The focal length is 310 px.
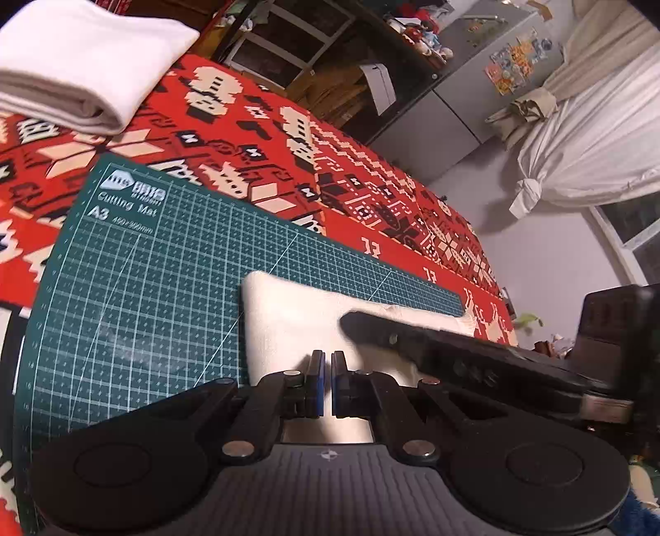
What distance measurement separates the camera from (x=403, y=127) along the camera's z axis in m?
1.45

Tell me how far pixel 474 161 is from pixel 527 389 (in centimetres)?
187.9

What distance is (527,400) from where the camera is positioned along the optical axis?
0.10 metres

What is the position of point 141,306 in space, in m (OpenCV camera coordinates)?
(-0.100, 0.010, 0.141)

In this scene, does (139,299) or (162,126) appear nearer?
(139,299)

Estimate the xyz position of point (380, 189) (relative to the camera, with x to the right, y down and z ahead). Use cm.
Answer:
(7.3, -14.2, 42.6)

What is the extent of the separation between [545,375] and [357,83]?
1598 mm

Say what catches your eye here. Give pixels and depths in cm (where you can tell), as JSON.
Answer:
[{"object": "cream knitted garment", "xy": [289, 318], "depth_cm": 17.3}, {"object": "red patterned cover", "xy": [289, 136], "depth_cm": 33.3}, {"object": "grey cabinet", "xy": [454, 91], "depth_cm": 124.1}, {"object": "green cutting mat", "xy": [165, 280], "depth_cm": 15.8}, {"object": "tied white curtain", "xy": [586, 140]}]

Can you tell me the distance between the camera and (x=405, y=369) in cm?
18.9

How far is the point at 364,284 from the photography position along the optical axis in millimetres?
282

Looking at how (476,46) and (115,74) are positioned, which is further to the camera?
(476,46)

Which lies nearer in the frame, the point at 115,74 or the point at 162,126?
the point at 115,74

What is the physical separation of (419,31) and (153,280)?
1626mm

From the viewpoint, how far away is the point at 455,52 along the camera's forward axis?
1.16 meters

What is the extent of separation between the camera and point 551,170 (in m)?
1.11

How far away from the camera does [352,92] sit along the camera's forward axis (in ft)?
4.33

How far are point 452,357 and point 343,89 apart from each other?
158.8 centimetres

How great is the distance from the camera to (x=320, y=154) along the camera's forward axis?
1.181 feet
